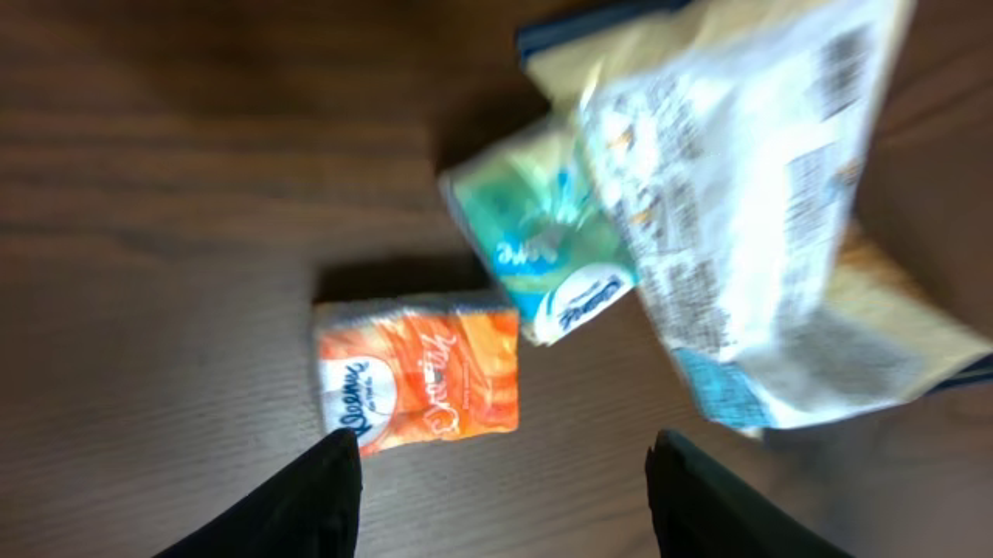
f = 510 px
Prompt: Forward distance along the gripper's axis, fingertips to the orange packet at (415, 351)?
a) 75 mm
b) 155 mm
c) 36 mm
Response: a

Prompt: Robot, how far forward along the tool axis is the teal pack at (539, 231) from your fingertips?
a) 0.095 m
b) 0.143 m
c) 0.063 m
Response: a

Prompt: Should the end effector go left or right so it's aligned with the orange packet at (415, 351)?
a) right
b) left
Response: b

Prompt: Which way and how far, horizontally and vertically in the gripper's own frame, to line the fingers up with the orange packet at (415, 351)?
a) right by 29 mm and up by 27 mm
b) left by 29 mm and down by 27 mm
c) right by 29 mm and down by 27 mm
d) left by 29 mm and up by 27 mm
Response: b

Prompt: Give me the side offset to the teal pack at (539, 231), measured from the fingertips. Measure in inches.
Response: right by 0.5 in

